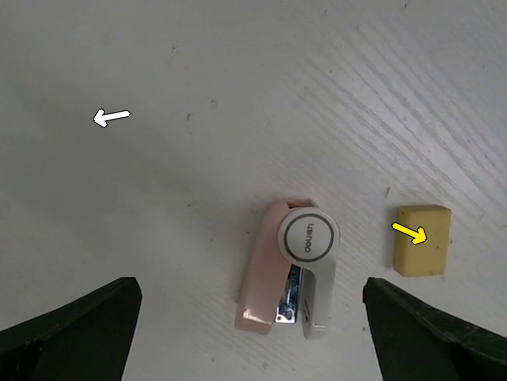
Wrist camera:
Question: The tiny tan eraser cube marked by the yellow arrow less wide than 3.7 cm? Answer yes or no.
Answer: Yes

